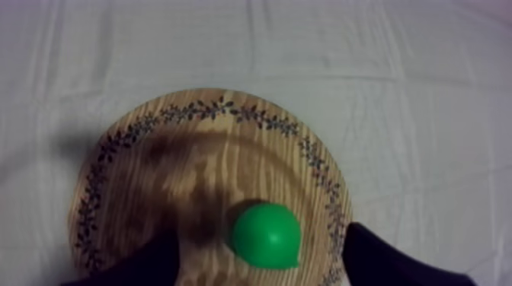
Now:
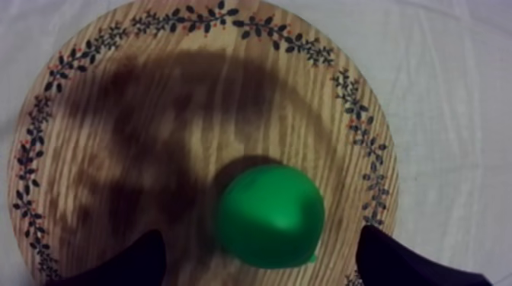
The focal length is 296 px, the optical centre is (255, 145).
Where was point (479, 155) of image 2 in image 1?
[419, 181]
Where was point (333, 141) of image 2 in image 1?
[302, 185]
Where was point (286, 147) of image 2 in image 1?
[272, 192]
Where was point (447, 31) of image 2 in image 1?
[385, 92]
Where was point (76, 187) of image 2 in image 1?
[127, 228]
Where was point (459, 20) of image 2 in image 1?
[395, 81]
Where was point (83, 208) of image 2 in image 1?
[133, 242]
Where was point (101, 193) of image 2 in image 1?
[146, 231]
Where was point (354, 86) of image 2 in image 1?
[314, 147]
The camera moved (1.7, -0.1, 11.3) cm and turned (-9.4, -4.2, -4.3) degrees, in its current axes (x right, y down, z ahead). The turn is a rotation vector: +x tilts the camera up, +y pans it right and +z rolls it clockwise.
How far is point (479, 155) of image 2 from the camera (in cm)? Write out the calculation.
Match in image 1: (419, 181)
Lens distortion: too large to triangulate
Depth by eye ~ 25.9 cm
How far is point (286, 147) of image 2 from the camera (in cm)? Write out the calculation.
Match in image 1: (272, 192)
Lens distortion: small
Corrected for the turn = (272, 192) rotated by (9.4, 4.2, 4.3) degrees = (292, 145)
Disparity in x = 292 - 286 = 6 px, too small to triangulate
Depth by eye ~ 22.0 cm
